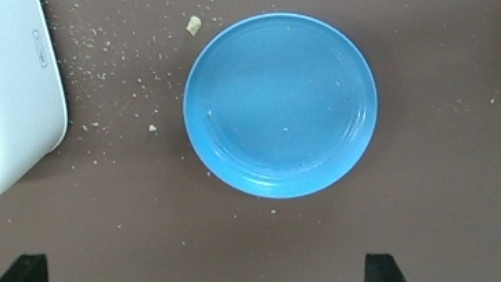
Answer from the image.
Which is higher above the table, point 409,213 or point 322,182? Point 322,182.
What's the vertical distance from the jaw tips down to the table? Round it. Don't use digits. Forty centimetres.
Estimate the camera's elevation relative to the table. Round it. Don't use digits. Fifty-five centimetres.
